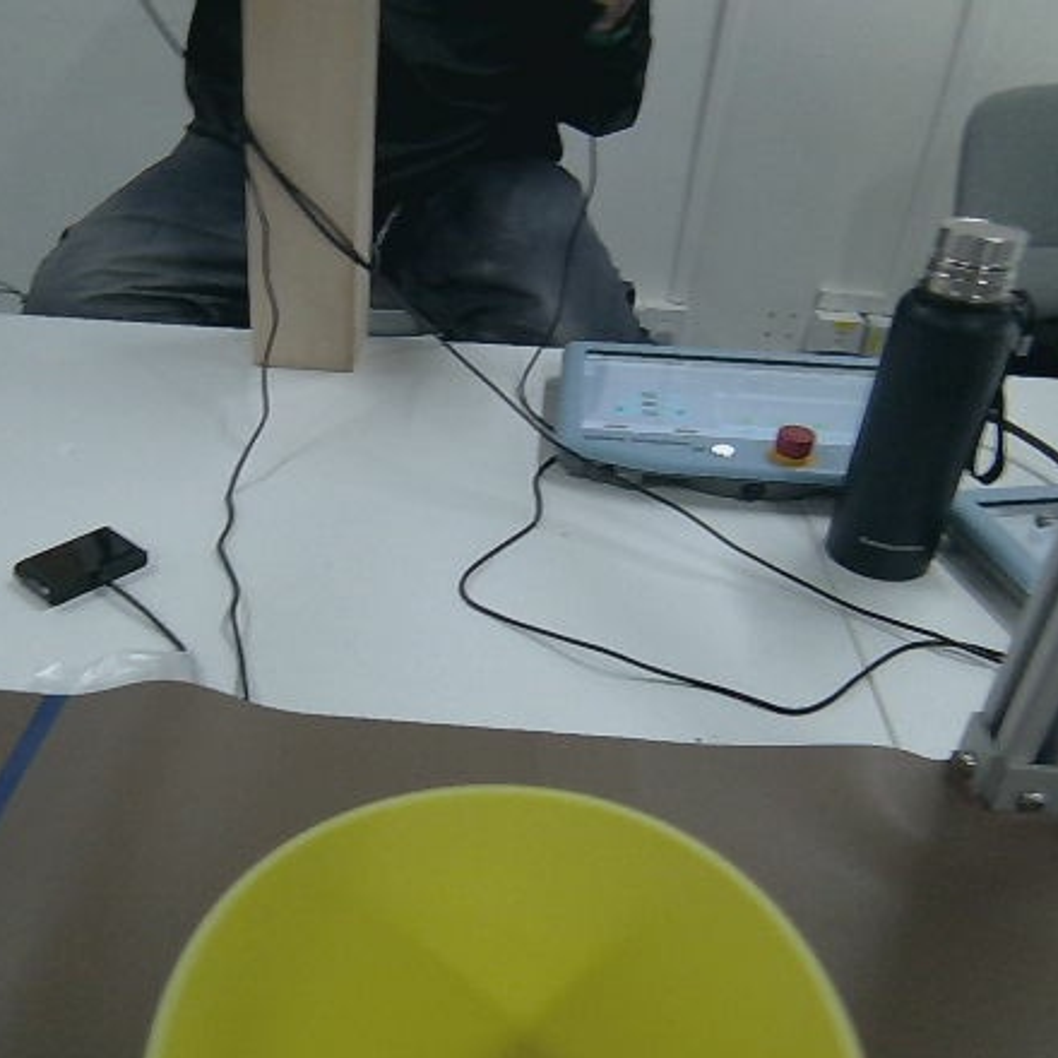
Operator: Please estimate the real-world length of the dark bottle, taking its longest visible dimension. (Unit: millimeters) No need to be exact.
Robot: 229 mm
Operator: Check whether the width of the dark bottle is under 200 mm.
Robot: yep
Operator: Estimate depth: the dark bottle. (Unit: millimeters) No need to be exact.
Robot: 656 mm
